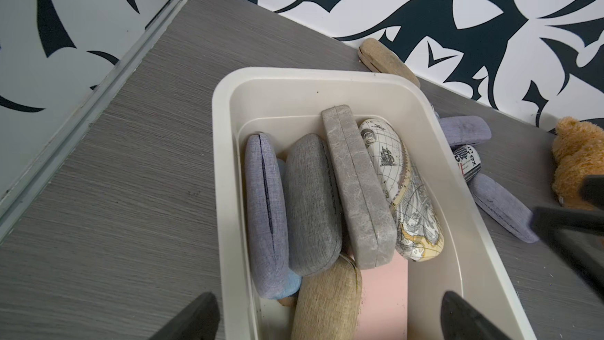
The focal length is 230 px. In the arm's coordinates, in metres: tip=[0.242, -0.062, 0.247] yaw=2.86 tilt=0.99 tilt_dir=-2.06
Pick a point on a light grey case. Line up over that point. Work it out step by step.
Light grey case: pixel (371, 226)
Where the gripper would land: (268, 307)
Error right in the image ≈ 0.054 m
Error up in the image ≈ 0.051 m
Image right, in the arm's axes = (cos(yaw), sin(yaw)) = (cos(2.86), sin(2.86)) = (-0.961, 0.278)
Image up, in the arm's axes = (-sin(yaw), cos(yaw)) = (-0.278, -0.961)
Move = error right × image right + error up × image up = 0.054 × (-0.961, 0.278) + 0.051 × (-0.278, -0.961) = (-0.066, -0.034) m
Goal = tip + move = (0.242, -0.062) + (-0.066, -0.034) = (0.176, -0.096) m
Distance to move = √((-0.066)² + (-0.034)²) = 0.074 m
Lined up to begin with (within 0.02 m)? 0.074 ≥ 0.02, so no
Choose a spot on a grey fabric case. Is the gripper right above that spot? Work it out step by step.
Grey fabric case: pixel (314, 208)
Where the gripper would land: (268, 307)
Error right in the image ≈ 0.022 m
Error up in the image ≈ 0.078 m
Image right, in the arm's axes = (cos(yaw), sin(yaw)) = (cos(2.86), sin(2.86)) = (-0.961, 0.278)
Image up, in the arm's axes = (-sin(yaw), cos(yaw)) = (-0.278, -0.961)
Move = error right × image right + error up × image up = 0.022 × (-0.961, 0.278) + 0.078 × (-0.278, -0.961) = (-0.043, -0.069) m
Goal = tip + move = (0.242, -0.062) + (-0.043, -0.069) = (0.199, -0.131) m
Distance to move = √((-0.043)² + (-0.069)²) = 0.081 m
Lined up (within 0.02 m)? 0.081 ≥ 0.02, so no
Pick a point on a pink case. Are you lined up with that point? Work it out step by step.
Pink case: pixel (380, 335)
Where the gripper would land: (268, 307)
Error right in the image ≈ 0.117 m
Error up in the image ≈ -0.026 m
Image right, in the arm's axes = (cos(yaw), sin(yaw)) = (cos(2.86), sin(2.86)) = (-0.961, 0.278)
Image up, in the arm's axes = (-sin(yaw), cos(yaw)) = (-0.278, -0.961)
Move = error right × image right + error up × image up = 0.117 × (-0.961, 0.278) + (-0.026) × (-0.278, -0.961) = (-0.105, 0.058) m
Goal = tip + move = (0.242, -0.062) + (-0.105, 0.058) = (0.137, -0.004) m
Distance to move = √((-0.105)² + 0.058²) = 0.120 m
Lined up (within 0.02 m)? 0.120 ≥ 0.02, so no
